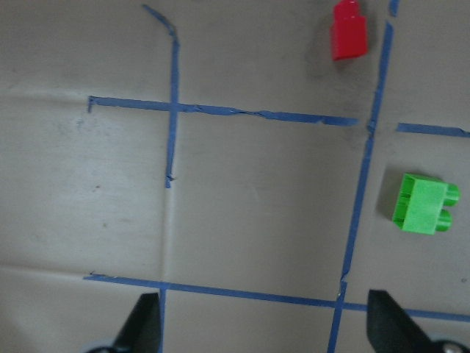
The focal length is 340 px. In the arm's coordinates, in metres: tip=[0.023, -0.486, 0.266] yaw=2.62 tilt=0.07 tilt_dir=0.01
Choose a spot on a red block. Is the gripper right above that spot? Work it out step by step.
Red block: pixel (348, 31)
Where the gripper would land: (259, 190)
Error right in the picture ≈ 0.094 m
Error up in the picture ≈ 0.175 m
Picture right, in the arm's axes = (cos(yaw), sin(yaw)) = (cos(2.62), sin(2.62)) = (-0.867, 0.498)
Picture up, in the arm's axes = (-sin(yaw), cos(yaw)) = (-0.498, -0.867)
Move = error right × picture right + error up × picture up = 0.094 × (-0.867, 0.498) + 0.175 × (-0.498, -0.867) = (-0.169, -0.105) m
Goal = tip + move = (0.023, -0.486) + (-0.169, -0.105) = (-0.146, -0.591) m
Length of the move = √((-0.169)² + (-0.105)²) = 0.199 m
Lined up (within 0.02 m)? 0.199 ≥ 0.02, so no
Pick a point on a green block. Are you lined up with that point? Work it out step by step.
Green block: pixel (418, 213)
Where the gripper would land: (259, 190)
Error right in the picture ≈ 0.181 m
Error up in the picture ≈ -0.023 m
Picture right, in the arm's axes = (cos(yaw), sin(yaw)) = (cos(2.62), sin(2.62)) = (-0.867, 0.498)
Picture up, in the arm's axes = (-sin(yaw), cos(yaw)) = (-0.498, -0.867)
Move = error right × picture right + error up × picture up = 0.181 × (-0.867, 0.498) + (-0.023) × (-0.498, -0.867) = (-0.145, 0.110) m
Goal = tip + move = (0.023, -0.486) + (-0.145, 0.110) = (-0.122, -0.376) m
Length of the move = √((-0.145)² + 0.110²) = 0.182 m
Lined up (within 0.02 m)? 0.182 ≥ 0.02, so no
